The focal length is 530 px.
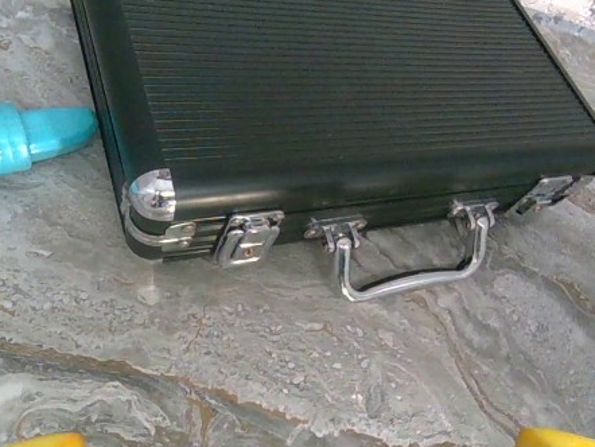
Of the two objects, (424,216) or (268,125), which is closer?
(268,125)

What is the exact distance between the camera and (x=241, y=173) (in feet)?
0.744

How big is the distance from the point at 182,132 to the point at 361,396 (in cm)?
15.2

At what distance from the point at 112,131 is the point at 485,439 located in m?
0.239

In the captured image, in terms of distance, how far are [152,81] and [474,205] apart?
0.189m

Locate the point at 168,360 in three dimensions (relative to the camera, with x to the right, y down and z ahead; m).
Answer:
(-0.059, 0.063, 0.238)

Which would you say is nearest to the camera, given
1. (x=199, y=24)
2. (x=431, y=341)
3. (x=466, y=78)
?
(x=199, y=24)

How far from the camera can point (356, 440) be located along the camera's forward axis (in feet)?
0.808

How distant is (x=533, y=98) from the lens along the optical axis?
0.328 metres

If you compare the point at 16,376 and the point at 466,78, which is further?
the point at 466,78

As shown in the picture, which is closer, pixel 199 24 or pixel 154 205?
pixel 154 205

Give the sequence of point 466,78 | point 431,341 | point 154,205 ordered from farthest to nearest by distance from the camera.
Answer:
point 466,78
point 431,341
point 154,205

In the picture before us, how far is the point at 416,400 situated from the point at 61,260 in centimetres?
19.0

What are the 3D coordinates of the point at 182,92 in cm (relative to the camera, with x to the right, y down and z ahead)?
(-5.1, -5.8, 23.8)

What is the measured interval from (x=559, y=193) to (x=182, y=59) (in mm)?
248

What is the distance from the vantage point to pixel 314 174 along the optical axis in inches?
9.47

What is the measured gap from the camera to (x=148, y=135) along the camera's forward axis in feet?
0.723

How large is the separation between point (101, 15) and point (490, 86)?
217mm

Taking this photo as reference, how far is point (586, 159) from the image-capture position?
32.0 cm

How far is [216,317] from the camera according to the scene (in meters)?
0.257

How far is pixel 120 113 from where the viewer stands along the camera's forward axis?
0.751 feet

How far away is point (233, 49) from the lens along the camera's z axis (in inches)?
10.37

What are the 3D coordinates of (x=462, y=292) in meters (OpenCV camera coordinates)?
(0.099, 0.042, 0.316)
